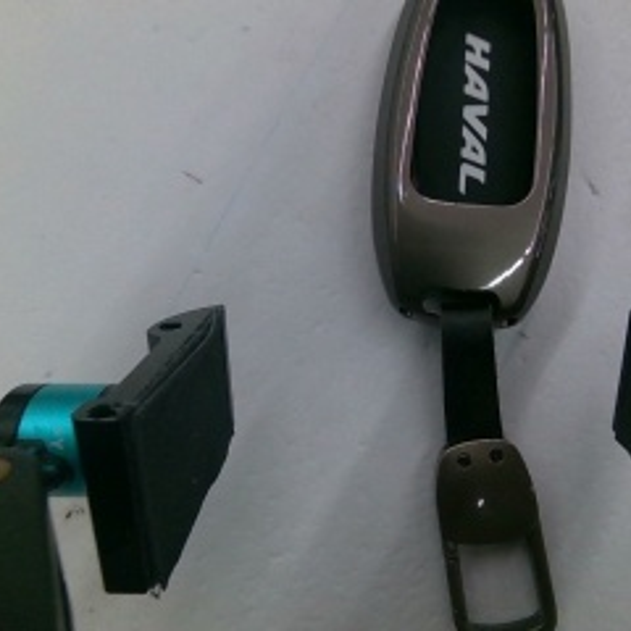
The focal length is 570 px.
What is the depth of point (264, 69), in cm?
14.3
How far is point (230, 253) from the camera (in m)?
0.137
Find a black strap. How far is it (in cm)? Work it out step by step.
Position in the image: (466, 314)
Opposite edges: (463, 300), (474, 436)
Size in the image = √((474 − 463)² + (436 − 300)²) = 136 px
True size ≈ 2.8 cm
Distance = focal length × true size / size in the image = 570 × 2.8 / 136 = 11.7 cm
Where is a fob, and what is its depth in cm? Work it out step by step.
Position in the image: (474, 106)
Opposite edges: (374, 163), (566, 163)
Size in the image = 566 − 374 = 192 px
True size ≈ 3.9 cm
Distance = focal length × true size / size in the image = 570 × 3.9 / 192 = 11.6 cm
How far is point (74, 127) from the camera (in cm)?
14.5
